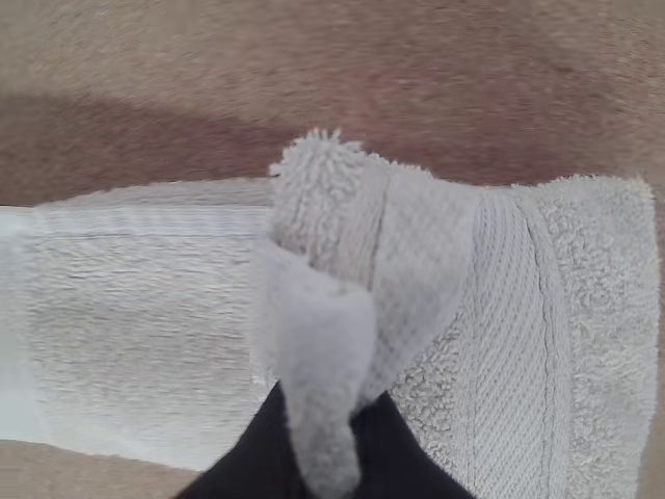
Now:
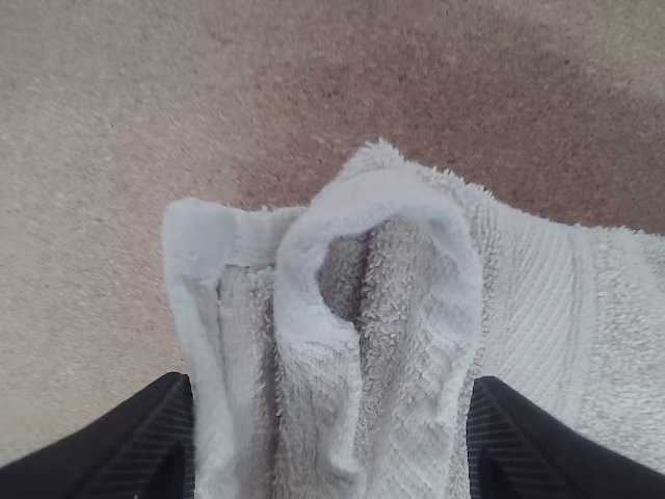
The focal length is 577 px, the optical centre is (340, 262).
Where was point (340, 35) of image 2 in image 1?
out of view
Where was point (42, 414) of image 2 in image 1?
out of view
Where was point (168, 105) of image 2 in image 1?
out of view
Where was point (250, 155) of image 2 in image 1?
out of view
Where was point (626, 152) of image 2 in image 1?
[148, 77]
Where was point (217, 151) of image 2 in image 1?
out of view
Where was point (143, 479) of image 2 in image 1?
on the gripper
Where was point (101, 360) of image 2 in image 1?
out of view
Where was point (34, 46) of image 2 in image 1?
out of view
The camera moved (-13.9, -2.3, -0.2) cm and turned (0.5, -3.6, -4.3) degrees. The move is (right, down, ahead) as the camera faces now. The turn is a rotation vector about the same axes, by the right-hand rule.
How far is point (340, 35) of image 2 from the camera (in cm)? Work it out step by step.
Match in image 1: out of view, so can't triangulate
Estimated depth ≈ 16.0 cm
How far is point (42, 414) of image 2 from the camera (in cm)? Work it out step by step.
Match in image 1: out of view, so can't triangulate
Estimated depth ≈ 19.5 cm
